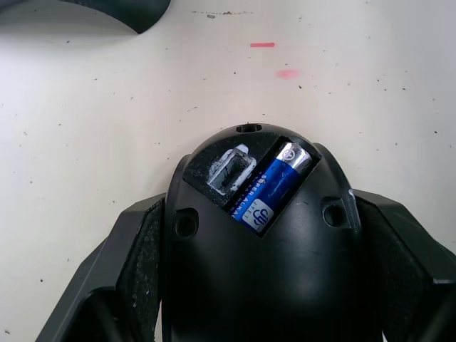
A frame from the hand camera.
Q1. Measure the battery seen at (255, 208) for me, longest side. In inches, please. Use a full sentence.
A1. The true length of the battery seen at (255, 208), not its pixel size, is 1.1 inches.

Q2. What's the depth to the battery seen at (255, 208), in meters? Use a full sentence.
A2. The camera sees the battery seen at (255, 208) at a depth of 0.079 meters.

